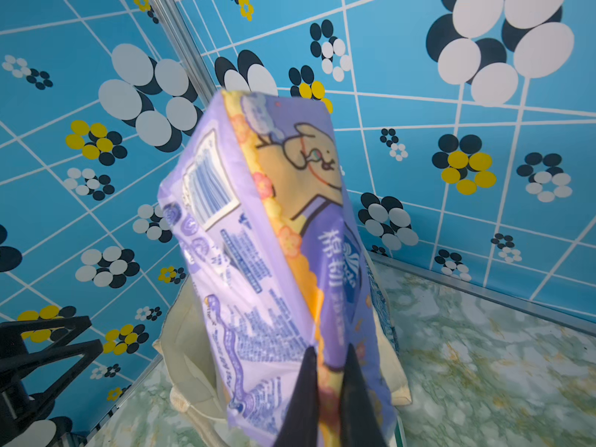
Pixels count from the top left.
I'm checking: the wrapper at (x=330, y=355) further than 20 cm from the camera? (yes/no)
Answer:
No
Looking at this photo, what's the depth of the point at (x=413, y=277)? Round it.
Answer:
~60 cm
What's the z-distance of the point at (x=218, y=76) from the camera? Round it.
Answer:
~66 cm
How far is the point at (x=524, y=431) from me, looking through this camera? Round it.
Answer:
~36 cm
